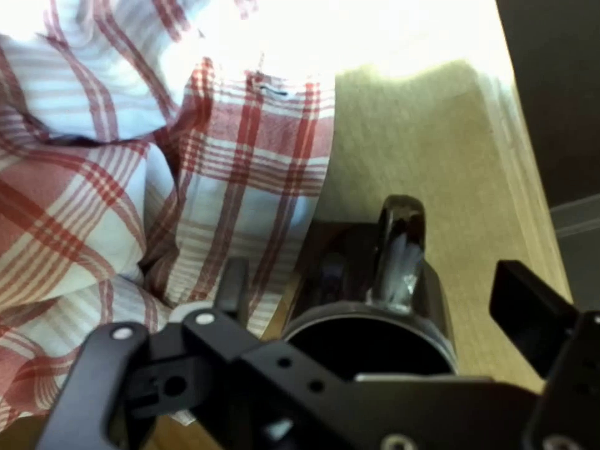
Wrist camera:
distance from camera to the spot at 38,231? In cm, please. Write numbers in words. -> Fifteen centimetres.
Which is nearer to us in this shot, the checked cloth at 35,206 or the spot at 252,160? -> The checked cloth at 35,206.
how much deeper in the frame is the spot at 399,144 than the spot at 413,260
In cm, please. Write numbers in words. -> Five centimetres.
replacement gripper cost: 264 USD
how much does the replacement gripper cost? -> The replacement gripper costs 264 USD.
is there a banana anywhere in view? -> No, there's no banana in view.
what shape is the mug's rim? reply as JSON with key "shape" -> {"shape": "round"}
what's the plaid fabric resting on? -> It's resting on a wooden surface.
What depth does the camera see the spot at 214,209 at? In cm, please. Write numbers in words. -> Twenty-two centimetres.
